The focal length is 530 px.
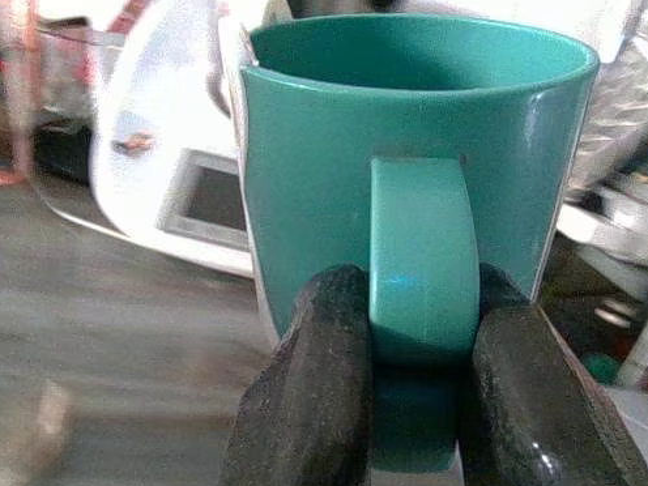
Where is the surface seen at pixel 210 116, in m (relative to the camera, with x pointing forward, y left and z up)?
(0.500, 0.104, 0.117)

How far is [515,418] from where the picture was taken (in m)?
0.06

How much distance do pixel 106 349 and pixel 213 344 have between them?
68mm

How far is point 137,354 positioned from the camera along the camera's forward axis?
339 mm

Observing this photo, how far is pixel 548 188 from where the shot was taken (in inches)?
4.22

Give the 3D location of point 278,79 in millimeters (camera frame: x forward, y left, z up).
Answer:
(93, 8, 29)

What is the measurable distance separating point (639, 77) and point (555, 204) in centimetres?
55.1

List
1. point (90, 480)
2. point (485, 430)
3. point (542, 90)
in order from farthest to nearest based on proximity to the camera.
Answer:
point (90, 480) → point (542, 90) → point (485, 430)

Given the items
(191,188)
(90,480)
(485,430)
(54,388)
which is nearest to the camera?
(485,430)

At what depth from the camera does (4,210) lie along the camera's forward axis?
50.3 centimetres

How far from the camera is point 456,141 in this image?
86 millimetres

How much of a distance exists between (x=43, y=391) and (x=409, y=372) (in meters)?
0.28

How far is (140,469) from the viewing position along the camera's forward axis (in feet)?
0.83

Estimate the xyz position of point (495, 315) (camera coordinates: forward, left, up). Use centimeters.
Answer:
(6.9, -2.3, -1.0)

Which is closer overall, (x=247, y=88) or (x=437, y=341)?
(x=437, y=341)

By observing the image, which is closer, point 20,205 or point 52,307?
point 52,307

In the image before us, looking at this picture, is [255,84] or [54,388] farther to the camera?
[54,388]

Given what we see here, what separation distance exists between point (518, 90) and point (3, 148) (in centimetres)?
62.4

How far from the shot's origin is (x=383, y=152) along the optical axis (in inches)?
3.44

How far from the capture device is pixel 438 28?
15.1 cm

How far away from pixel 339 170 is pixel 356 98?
0.044ft

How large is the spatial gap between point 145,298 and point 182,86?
21.7cm

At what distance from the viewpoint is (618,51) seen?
0.59 metres
